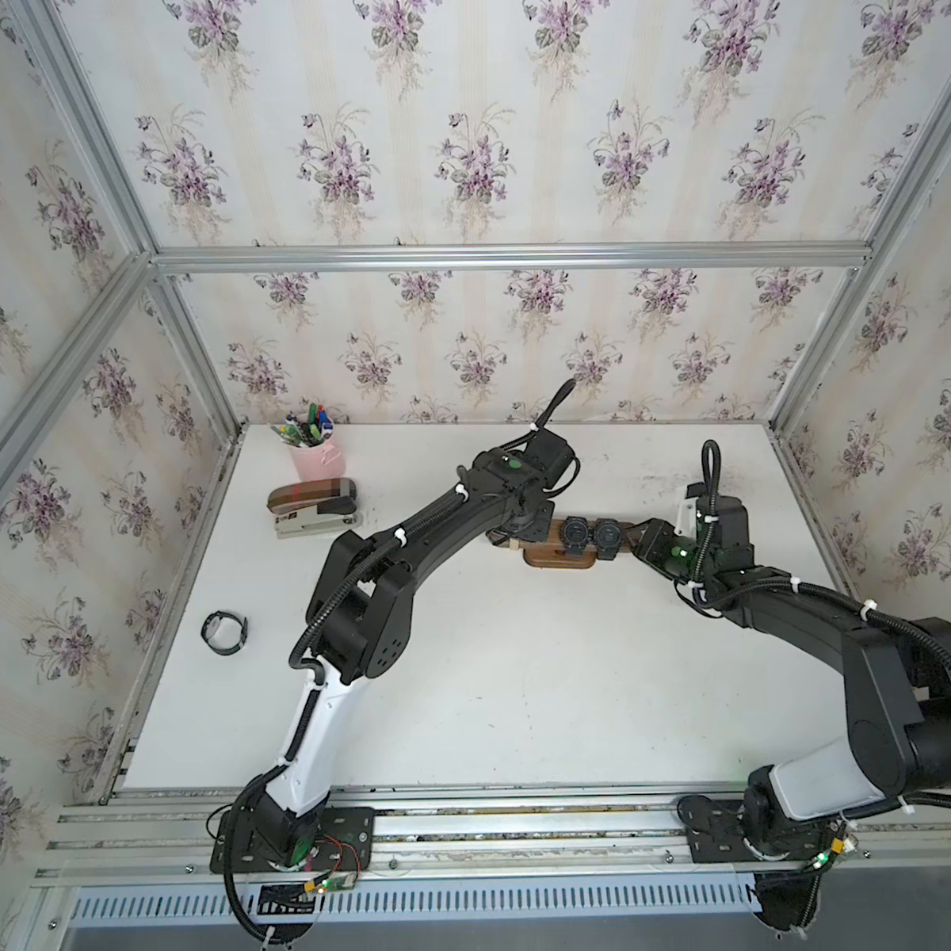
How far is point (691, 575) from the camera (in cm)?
78.4
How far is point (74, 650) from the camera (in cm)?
79.7
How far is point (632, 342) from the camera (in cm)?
112.1
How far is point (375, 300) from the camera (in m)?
1.055
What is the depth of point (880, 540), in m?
0.981
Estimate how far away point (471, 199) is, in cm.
92.3
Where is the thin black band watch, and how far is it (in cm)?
(210, 624), 89.9 cm
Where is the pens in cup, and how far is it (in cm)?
(311, 431), 103.4 cm
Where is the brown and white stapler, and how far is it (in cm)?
(318, 506), 102.2 cm
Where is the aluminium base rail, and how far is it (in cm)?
(608, 829), 75.5 cm
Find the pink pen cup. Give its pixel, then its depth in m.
(322, 461), 1.049 m
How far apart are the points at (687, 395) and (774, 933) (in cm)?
90.0
